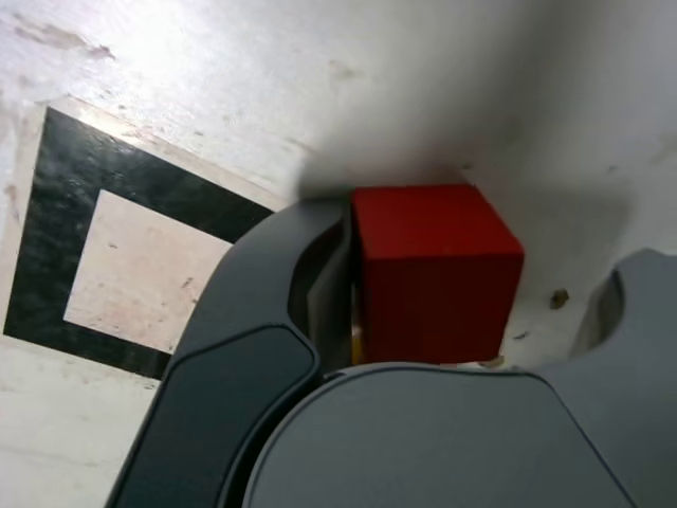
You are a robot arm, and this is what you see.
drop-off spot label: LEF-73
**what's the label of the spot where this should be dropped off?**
the drop-off spot is labelled LEF-73.

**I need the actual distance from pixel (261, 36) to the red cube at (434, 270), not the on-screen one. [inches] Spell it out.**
three inches

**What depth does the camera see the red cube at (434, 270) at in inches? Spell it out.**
four inches

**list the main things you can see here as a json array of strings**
["red cube", "grey gripper", "black square outline", "pale scuffed surface"]

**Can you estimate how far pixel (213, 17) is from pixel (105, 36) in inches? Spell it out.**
one inch

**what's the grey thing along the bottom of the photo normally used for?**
it's a gripper, used for grabbing and holding objects.

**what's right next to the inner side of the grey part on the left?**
the red cube is right next to it.

